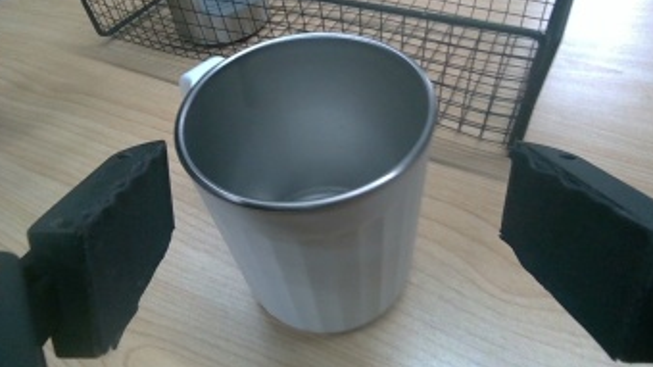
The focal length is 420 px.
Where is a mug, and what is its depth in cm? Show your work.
Location: (308, 114)
Edges: (283, 322), (315, 34)
Span in the image = √((315 − 283)² + (322 − 34)²) = 290 px
Real span ≈ 12.1 cm
Depth = focal length × real span / span in the image = 420 × 12.1 / 290 = 17.5 cm
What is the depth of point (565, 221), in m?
0.073
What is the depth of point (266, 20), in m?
0.375
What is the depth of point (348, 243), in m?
0.130
